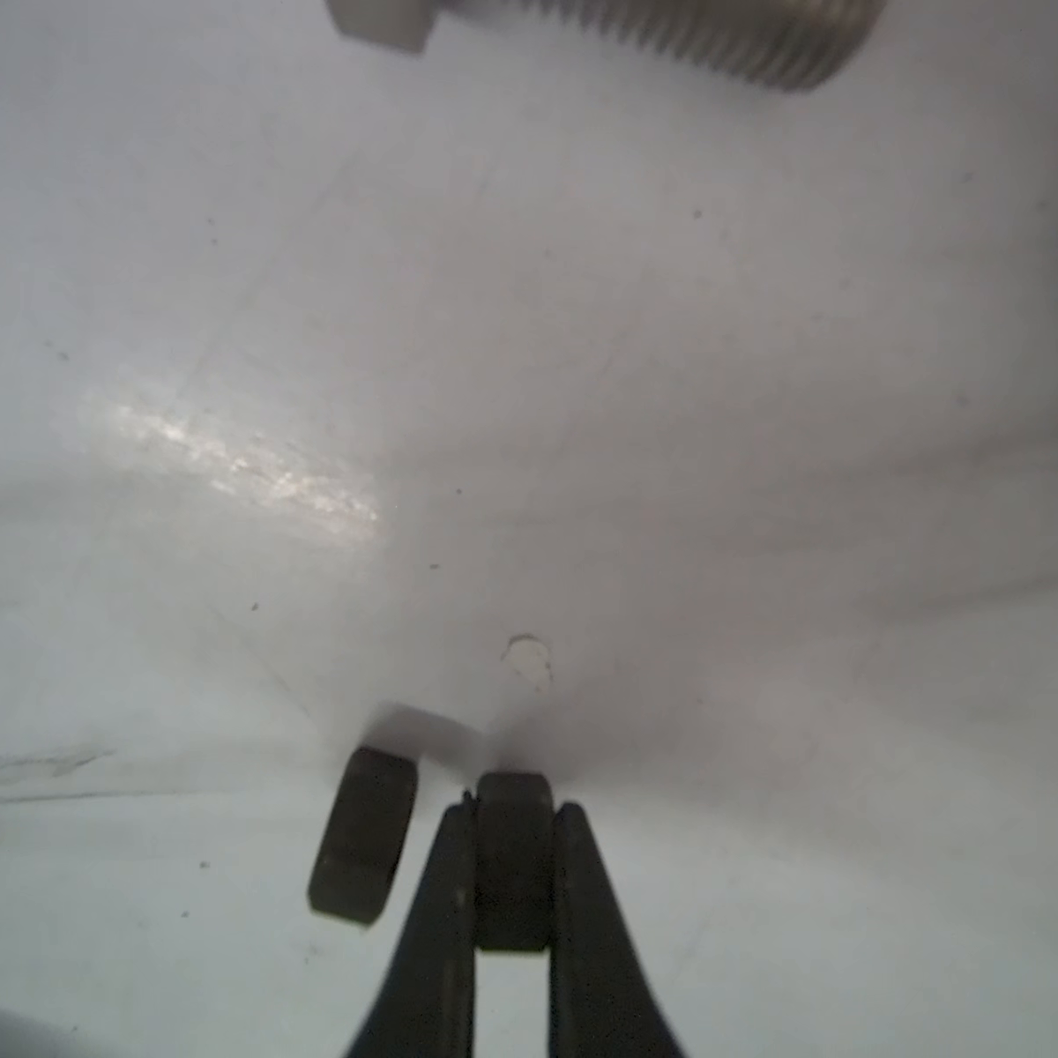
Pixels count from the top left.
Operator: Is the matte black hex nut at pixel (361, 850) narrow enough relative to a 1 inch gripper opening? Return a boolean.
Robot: True
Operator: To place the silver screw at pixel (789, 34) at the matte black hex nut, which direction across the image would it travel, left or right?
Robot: left
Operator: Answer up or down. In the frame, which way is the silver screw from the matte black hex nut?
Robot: up
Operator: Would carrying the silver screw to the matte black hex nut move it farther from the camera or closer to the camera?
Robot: farther
